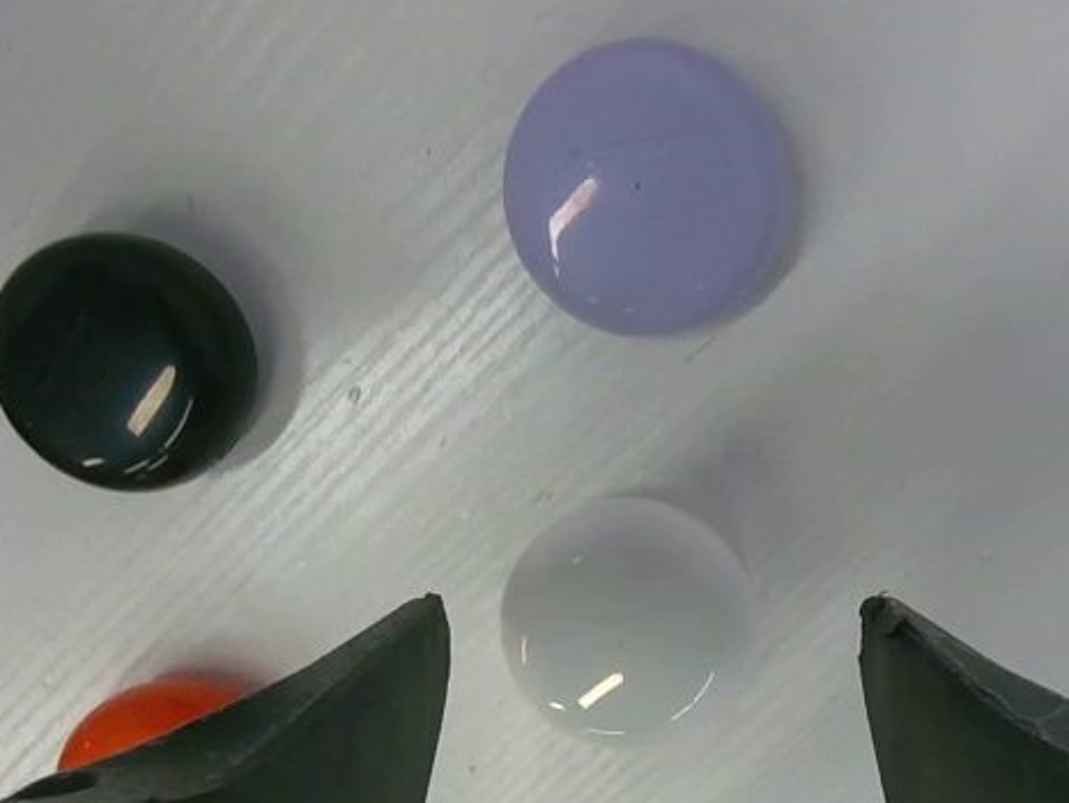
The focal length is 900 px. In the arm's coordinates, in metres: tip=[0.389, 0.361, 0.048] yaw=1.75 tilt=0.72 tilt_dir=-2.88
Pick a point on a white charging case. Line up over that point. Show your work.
White charging case: pixel (626, 617)
Where the gripper would land: (664, 574)
Gap right in the image ≈ -0.007 m
Gap up in the image ≈ -0.009 m
Image right, in the arm's axes = (cos(yaw), sin(yaw)) = (cos(1.75), sin(1.75)) = (-0.178, 0.984)
Image up, in the arm's axes = (-sin(yaw), cos(yaw)) = (-0.984, -0.178)
Move = gap right × image right + gap up × image up = -0.007 × (-0.178, 0.984) + (-0.009) × (-0.984, -0.178) = (0.010, -0.005) m
New position = tip + move = (0.389, 0.361) + (0.010, -0.005) = (0.399, 0.356) m
Length of the move = √(0.010² + (-0.005)²) = 0.011 m
Already lined up (within 0.02 m)? 0.011 < 0.02, so yes
